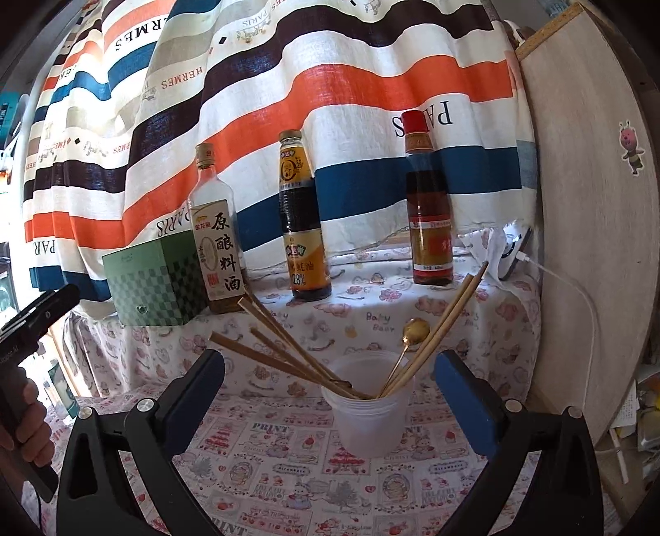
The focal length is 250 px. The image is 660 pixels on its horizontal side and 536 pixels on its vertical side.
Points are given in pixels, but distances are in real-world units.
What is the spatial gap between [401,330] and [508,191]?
0.265m

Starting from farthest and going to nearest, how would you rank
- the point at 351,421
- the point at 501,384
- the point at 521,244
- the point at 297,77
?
the point at 501,384 > the point at 521,244 > the point at 297,77 > the point at 351,421

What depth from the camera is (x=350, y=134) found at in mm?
270

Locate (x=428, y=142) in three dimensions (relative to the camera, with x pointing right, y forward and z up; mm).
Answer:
(136, 296, 189)

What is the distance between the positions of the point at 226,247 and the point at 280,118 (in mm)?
210

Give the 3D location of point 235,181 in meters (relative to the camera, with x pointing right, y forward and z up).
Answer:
(-0.146, 0.353, 0.150)

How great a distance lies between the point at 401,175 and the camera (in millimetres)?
332

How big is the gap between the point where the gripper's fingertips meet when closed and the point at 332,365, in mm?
156

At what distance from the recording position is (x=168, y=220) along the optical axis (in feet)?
1.390

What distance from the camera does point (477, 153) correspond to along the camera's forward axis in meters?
0.261

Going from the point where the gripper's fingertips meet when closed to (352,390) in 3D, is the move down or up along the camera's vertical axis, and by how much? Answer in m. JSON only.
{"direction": "down", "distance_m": 0.079}

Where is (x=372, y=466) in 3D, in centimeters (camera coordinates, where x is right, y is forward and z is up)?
(4.7, 22.1, -20.9)

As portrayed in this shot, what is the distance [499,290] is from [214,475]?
439mm

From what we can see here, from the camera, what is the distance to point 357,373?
0.934ft

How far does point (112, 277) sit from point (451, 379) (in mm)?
482

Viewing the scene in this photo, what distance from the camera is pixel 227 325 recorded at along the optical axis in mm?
341

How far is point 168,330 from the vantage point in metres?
0.352

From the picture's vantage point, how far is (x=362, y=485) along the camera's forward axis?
197 mm

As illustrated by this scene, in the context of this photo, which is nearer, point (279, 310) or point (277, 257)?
point (279, 310)

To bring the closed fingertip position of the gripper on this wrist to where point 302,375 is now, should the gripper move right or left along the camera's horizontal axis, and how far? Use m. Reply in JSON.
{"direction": "left", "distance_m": 0.025}

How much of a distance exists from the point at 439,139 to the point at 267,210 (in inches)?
10.74

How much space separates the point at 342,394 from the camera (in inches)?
8.76

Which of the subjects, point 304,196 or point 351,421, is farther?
point 304,196

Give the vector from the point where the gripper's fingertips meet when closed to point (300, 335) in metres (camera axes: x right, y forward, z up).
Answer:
(-0.041, 0.202, -0.040)

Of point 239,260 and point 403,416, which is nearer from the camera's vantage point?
point 403,416

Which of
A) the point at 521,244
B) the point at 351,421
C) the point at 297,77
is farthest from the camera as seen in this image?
the point at 521,244

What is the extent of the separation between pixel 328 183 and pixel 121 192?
1.544 ft
